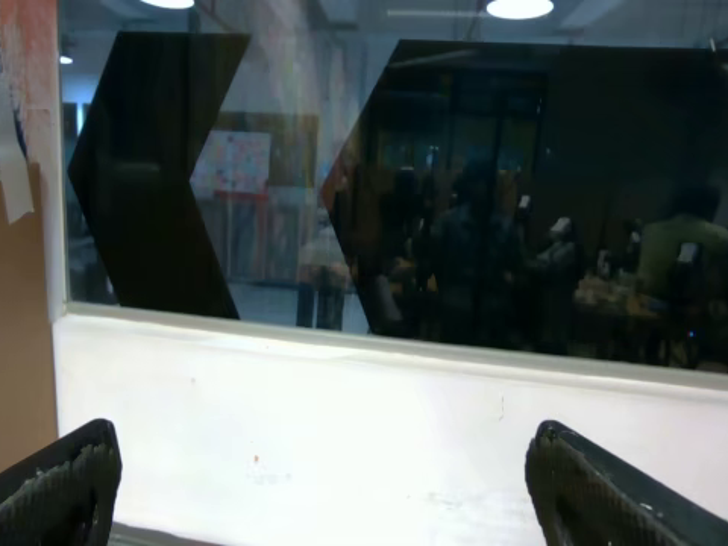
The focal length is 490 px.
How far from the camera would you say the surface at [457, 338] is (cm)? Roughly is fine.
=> Roughly 72 cm from the viewpoint.
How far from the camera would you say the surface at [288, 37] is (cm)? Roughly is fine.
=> Roughly 66 cm from the viewpoint.
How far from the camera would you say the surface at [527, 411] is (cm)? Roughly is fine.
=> Roughly 71 cm from the viewpoint.
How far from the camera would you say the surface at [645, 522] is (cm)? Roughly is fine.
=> Roughly 7 cm from the viewpoint.
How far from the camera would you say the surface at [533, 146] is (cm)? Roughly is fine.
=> Roughly 66 cm from the viewpoint.
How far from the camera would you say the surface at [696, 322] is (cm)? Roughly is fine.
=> Roughly 68 cm from the viewpoint.
